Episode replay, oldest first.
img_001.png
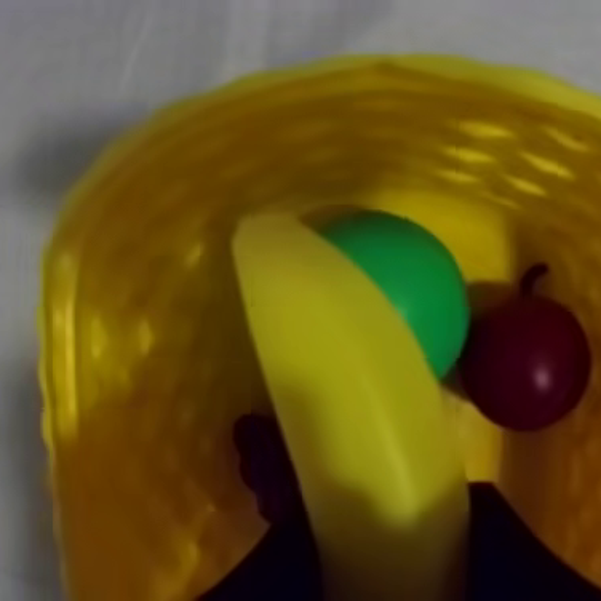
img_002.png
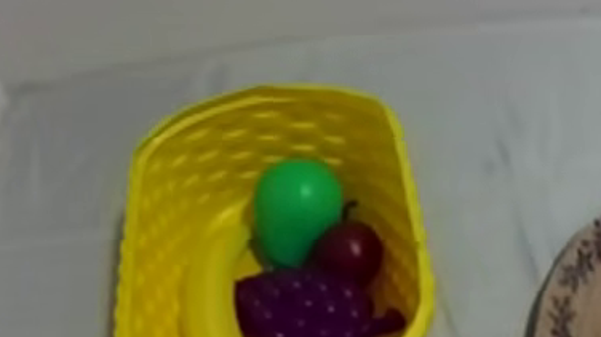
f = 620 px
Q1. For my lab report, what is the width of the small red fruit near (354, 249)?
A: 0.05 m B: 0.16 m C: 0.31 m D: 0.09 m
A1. A

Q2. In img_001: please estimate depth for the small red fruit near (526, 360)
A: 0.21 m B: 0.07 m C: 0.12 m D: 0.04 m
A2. A

